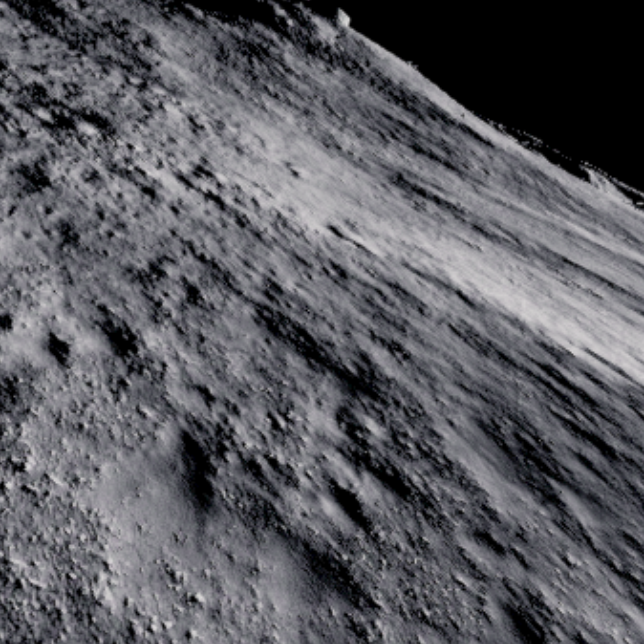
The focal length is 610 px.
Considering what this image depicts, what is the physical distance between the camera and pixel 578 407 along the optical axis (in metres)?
14.0

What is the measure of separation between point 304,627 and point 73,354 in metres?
4.19

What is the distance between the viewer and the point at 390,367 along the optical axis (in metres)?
11.6

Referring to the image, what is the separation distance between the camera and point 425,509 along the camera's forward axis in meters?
8.44

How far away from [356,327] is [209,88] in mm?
29018

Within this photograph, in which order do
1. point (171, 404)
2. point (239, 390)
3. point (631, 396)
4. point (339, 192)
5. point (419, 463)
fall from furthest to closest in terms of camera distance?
point (339, 192)
point (631, 396)
point (419, 463)
point (239, 390)
point (171, 404)

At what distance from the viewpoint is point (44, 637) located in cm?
470

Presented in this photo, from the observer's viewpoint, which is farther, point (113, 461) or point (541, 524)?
point (541, 524)

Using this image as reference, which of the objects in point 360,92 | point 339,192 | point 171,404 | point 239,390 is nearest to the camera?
point 171,404

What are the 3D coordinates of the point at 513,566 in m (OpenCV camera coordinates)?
(2.28, 2.96, 8.30)

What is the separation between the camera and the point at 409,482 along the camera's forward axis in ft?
28.8

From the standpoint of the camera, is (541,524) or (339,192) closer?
(541,524)

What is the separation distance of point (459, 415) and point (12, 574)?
7931 mm

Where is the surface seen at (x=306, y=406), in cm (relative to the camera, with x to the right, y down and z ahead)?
(-27, 120, 921)

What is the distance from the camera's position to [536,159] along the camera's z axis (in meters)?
77.6

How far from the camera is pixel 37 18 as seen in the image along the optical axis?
33.2m

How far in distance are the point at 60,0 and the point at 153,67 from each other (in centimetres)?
1161

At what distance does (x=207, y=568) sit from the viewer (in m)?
5.99

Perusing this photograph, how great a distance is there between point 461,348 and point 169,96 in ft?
71.7

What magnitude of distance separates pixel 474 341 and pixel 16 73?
1875 centimetres

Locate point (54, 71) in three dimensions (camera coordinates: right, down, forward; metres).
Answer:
(-11.29, -10.62, 23.70)

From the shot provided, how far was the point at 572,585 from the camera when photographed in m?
8.56

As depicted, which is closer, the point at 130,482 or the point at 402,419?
the point at 130,482
